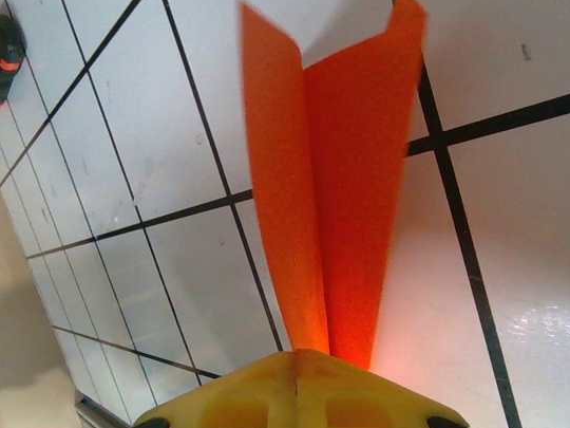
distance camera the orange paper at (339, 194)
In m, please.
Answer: 0.134 m
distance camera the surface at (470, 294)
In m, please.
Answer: 0.117 m
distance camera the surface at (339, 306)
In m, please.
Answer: 0.144 m
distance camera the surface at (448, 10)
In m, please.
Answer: 0.100 m
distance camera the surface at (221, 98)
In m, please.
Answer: 0.169 m
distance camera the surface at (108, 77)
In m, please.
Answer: 0.234 m
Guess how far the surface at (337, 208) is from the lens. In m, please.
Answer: 0.135 m
